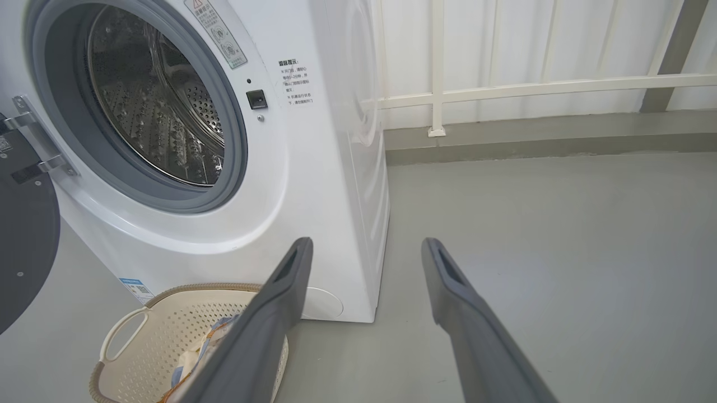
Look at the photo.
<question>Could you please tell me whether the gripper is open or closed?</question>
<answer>It is open.</answer>
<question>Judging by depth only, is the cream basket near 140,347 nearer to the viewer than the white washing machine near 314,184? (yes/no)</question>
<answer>no</answer>
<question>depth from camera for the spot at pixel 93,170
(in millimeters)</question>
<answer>439</answer>
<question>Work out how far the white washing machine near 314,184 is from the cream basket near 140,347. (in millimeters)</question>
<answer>448</answer>
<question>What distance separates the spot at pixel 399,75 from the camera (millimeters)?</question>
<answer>1028</answer>
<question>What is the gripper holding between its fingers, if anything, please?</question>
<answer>Nothing.</answer>
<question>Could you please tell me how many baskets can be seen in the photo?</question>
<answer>There is one basket in the photo.</answer>
